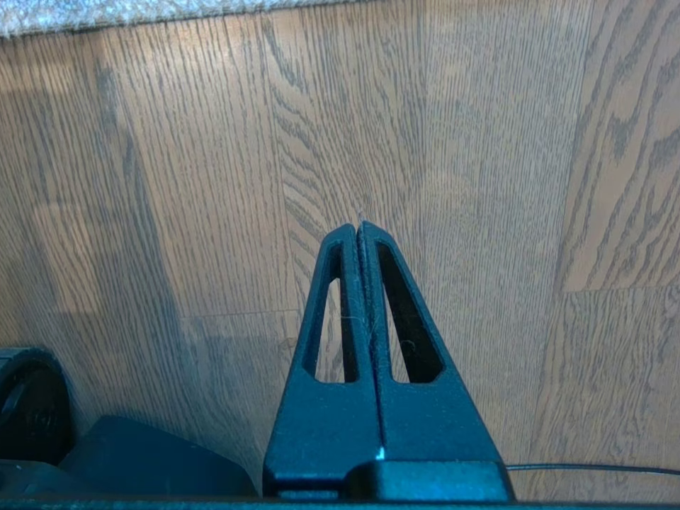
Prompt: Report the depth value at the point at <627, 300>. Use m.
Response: 0.451 m from the camera.

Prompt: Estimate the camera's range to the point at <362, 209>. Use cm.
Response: 40.8 cm from the camera.

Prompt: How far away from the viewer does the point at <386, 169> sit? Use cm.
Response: I'd estimate 39.3 cm.

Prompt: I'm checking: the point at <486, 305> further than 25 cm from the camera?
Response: yes

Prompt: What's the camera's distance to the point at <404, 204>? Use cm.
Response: I'd say 40.5 cm.

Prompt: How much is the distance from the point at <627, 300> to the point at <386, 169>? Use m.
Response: About 0.272 m apart.

